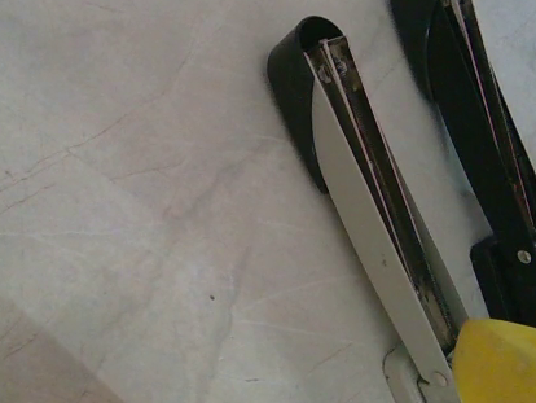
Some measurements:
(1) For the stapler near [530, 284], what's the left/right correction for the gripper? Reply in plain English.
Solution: The side offset from the fingertips to the stapler near [530, 284] works out to 5.9 inches right.
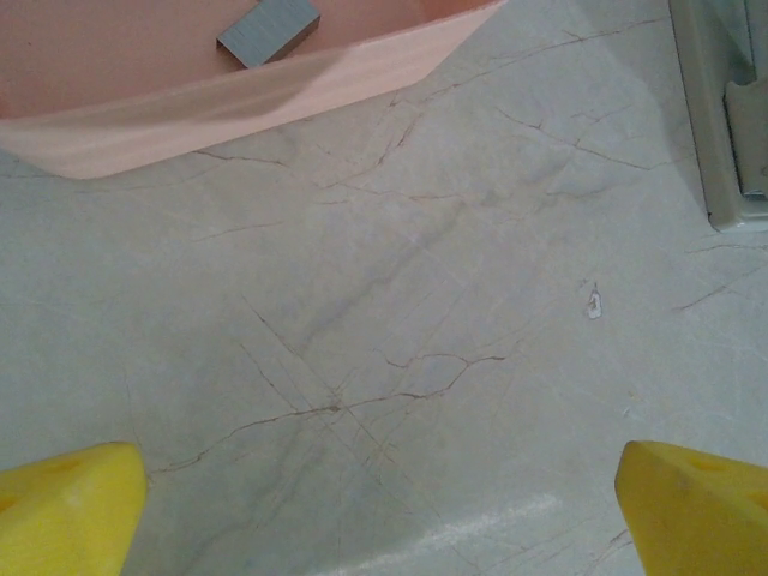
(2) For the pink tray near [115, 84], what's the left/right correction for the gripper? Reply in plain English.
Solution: The side offset from the fingertips to the pink tray near [115, 84] works out to 2.6 inches left.
